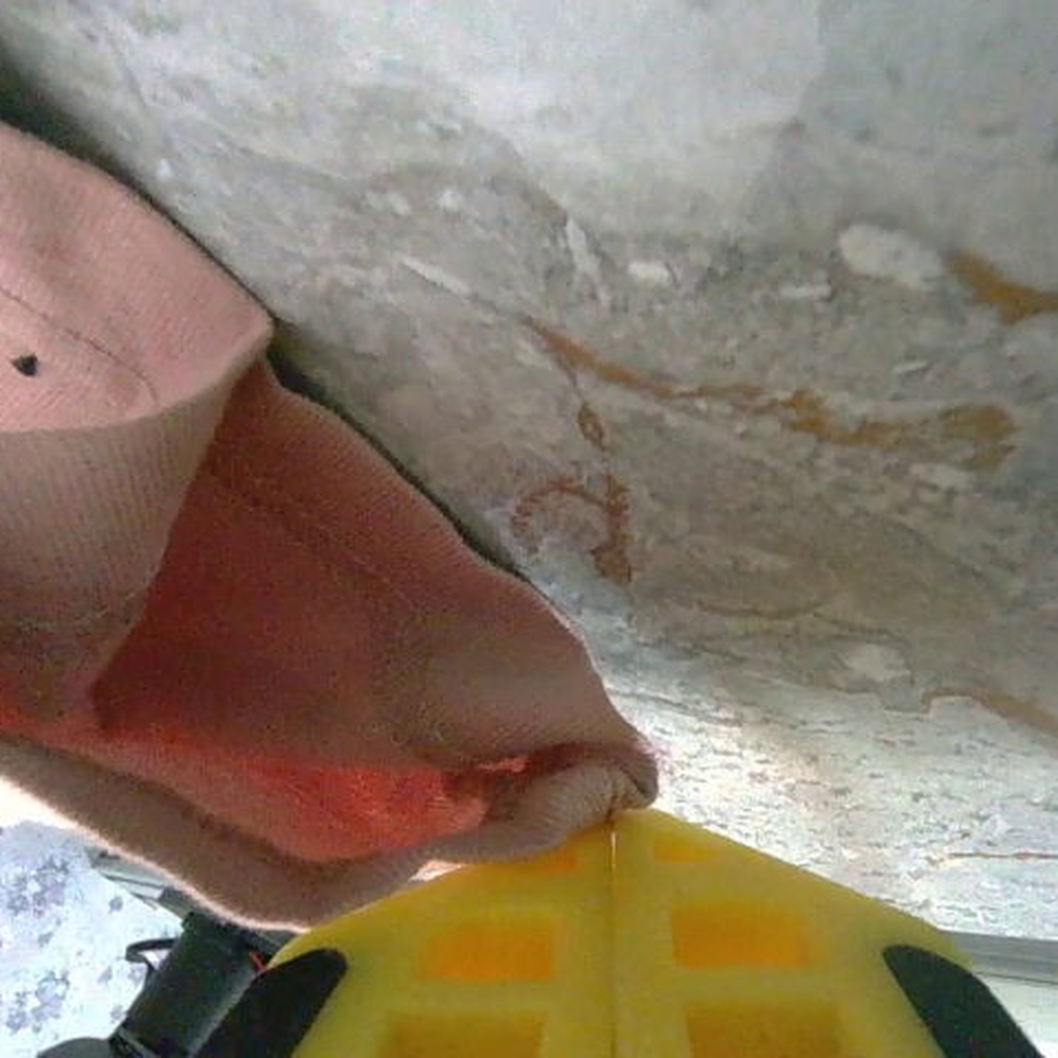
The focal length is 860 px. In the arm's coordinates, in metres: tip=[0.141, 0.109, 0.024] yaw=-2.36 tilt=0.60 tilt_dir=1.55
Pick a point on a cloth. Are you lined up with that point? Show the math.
Cloth: pixel (192, 629)
Where the gripper would land, going straight down: (676, 725)
Gap right in the image ~ -0.048 m
Gap up in the image ~ 0.018 m
Image right, in the arm's axes = (cos(yaw), sin(yaw)) = (cos(-2.36), sin(-2.36)) = (-0.710, -0.704)
Image up, in the arm's axes = (-sin(yaw), cos(yaw)) = (0.704, -0.710)
Move = gap right * image right + gap up * image up = -0.048 * (-0.710, -0.704) + 0.018 * (0.704, -0.710) = (0.047, 0.021) m
Target = tip + move = (0.141, 0.109) + (0.047, 0.021) = (0.188, 0.130) m
Distance to move = sqrt(0.047**2 + 0.021**2) = 0.051 m
Lined up (within 0.02 m)? 0.051 >= 0.02, so no
